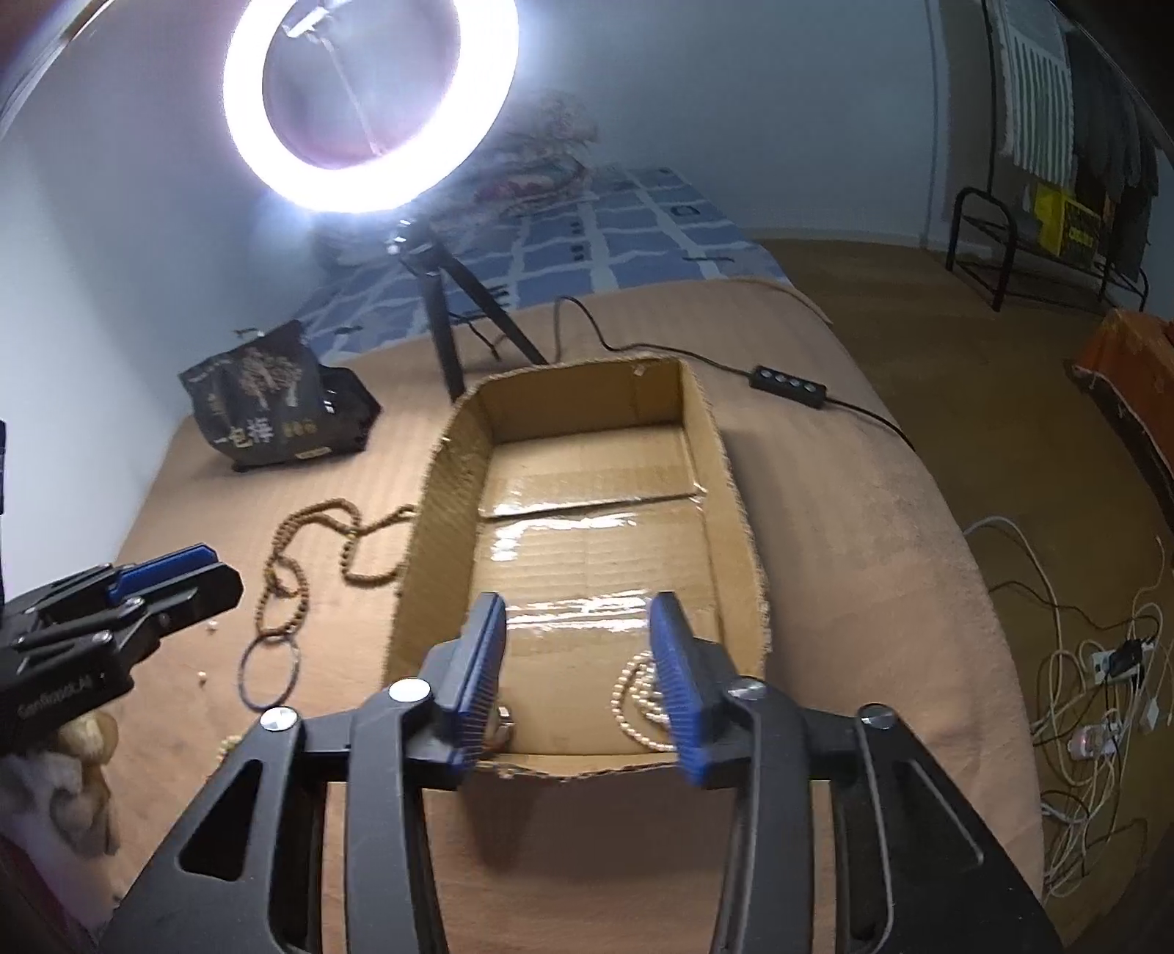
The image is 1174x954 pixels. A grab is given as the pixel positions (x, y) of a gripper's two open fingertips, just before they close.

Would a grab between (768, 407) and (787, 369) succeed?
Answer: Yes

